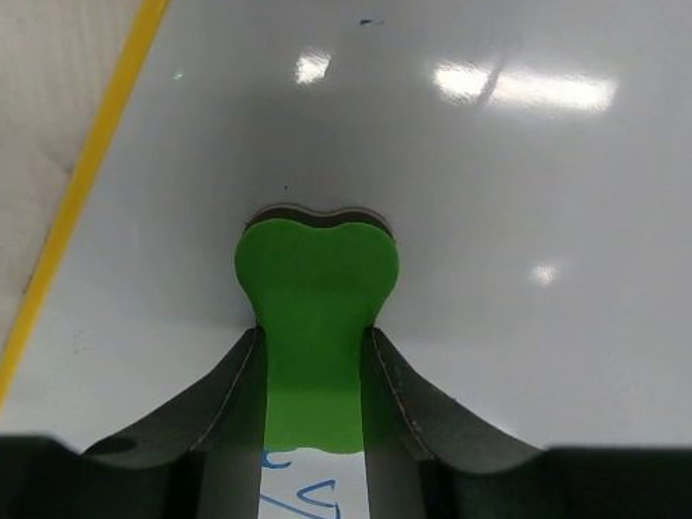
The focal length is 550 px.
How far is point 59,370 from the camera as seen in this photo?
0.18 meters

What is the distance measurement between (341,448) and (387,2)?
0.12 m

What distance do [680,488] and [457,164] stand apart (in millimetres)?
124

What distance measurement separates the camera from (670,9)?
0.14 metres

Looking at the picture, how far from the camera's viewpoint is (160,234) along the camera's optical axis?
0.16m

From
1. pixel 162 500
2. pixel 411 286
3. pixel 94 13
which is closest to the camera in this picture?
pixel 162 500

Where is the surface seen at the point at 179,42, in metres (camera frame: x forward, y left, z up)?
(0.139, 0.043, 0.055)

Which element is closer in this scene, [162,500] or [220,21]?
[162,500]

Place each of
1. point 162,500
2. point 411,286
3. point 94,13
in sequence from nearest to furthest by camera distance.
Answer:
1. point 162,500
2. point 94,13
3. point 411,286

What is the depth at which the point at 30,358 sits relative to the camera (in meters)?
0.18

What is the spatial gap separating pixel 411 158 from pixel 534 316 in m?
0.06

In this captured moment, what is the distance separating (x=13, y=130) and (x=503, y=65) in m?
0.13

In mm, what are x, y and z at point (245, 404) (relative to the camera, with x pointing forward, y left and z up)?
(97, 18, -26)

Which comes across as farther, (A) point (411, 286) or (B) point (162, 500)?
(A) point (411, 286)

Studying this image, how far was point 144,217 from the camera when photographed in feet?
0.51

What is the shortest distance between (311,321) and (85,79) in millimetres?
88

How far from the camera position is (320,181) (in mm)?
151

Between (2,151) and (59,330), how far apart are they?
0.192ft

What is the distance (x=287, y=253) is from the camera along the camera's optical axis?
14.0 centimetres

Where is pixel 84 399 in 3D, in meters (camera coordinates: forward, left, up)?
(0.183, 0.091, -0.049)

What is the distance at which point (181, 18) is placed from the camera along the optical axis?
137 mm

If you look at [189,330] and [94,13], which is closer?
[94,13]

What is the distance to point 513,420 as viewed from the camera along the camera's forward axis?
182 millimetres
